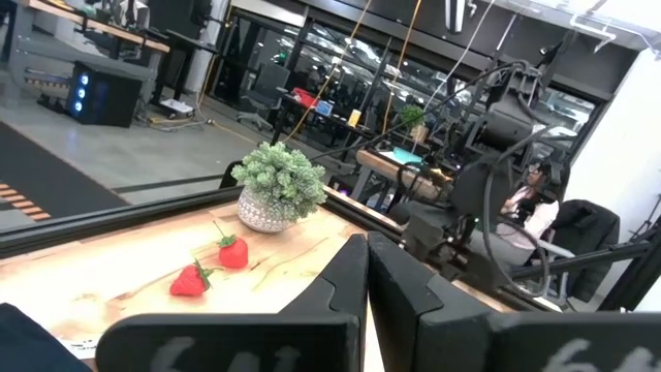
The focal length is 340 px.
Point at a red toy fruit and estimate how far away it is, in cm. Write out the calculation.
Position in the image: (191, 284)
Endpoints: (180, 272), (204, 291)
Size in the image = sqrt((204 - 180)**2 + (291 - 272)**2) = 31 px
Real size ~ 3.1 cm
Distance = focal length * real size / size in the image = 340 * 3.1 / 31 = 34.0 cm
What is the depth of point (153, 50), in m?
3.230
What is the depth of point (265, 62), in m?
4.682
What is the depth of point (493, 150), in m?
0.423
